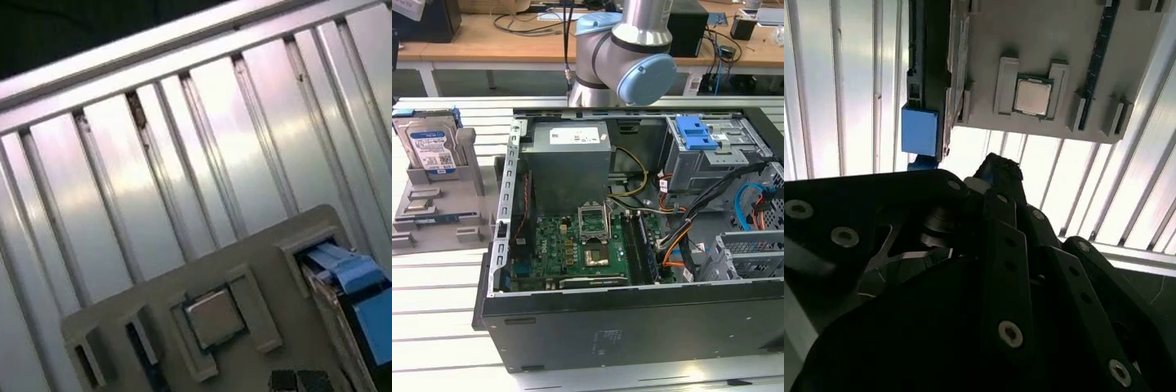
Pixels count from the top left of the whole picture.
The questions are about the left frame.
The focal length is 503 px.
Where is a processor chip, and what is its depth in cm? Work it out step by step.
Position in the image: (215, 318)
Endpoints: (204, 296), (226, 342)
Span in the image = sqrt((226 - 204)^2 + (342 - 296)^2) = 51 px
Physical span ≈ 3.4 cm
Distance from the camera = focal length * physical span / span in the image = 503 * 3.4 / 51 = 33.5 cm
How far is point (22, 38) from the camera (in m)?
1.188
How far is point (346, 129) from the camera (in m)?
0.362
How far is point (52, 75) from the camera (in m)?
0.353
